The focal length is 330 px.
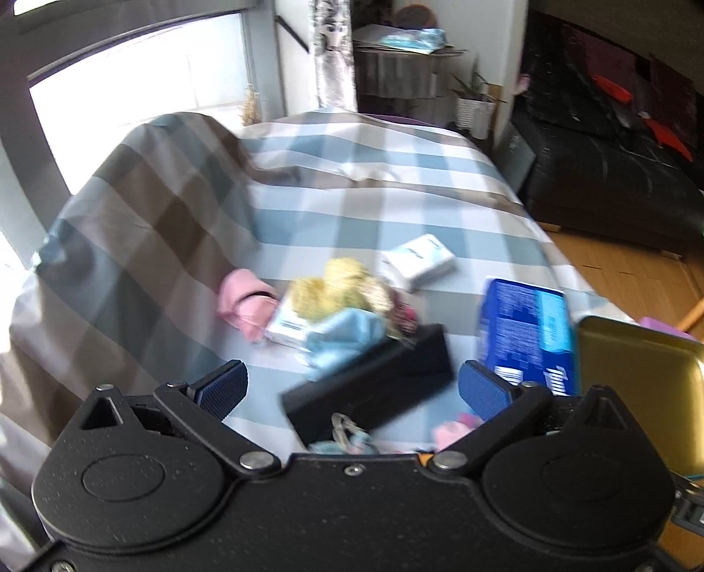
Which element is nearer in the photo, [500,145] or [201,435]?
[201,435]

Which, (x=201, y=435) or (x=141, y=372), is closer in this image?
(x=201, y=435)

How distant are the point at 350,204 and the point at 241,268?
0.192 metres

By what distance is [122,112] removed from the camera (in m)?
1.706

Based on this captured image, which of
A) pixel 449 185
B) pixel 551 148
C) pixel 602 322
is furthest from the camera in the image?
pixel 551 148

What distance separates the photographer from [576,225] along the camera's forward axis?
102.1cm

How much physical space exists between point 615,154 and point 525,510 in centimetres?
131.3

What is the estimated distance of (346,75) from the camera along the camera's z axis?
0.791 m

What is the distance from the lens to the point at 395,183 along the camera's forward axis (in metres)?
0.536

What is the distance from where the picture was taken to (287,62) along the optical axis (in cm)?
109.4

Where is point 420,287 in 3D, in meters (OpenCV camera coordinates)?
(0.081, 0.001, 0.406)

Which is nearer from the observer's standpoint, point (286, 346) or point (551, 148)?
point (286, 346)

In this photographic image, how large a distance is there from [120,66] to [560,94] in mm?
2833

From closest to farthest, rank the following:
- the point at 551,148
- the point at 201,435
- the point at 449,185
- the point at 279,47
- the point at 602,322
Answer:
the point at 201,435 → the point at 602,322 → the point at 449,185 → the point at 551,148 → the point at 279,47

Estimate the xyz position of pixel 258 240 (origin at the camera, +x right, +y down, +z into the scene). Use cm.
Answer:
(-14.2, -6.9, 46.6)

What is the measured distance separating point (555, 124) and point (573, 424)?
1215mm

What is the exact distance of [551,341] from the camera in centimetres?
28.2

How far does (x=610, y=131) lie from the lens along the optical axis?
925 millimetres

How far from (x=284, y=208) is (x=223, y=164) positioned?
0.120m

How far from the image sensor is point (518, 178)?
0.988 metres

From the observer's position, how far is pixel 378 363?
281 mm

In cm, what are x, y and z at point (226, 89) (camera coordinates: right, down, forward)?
(-64.7, -99.1, 134.4)

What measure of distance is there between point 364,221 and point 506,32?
3.399 ft
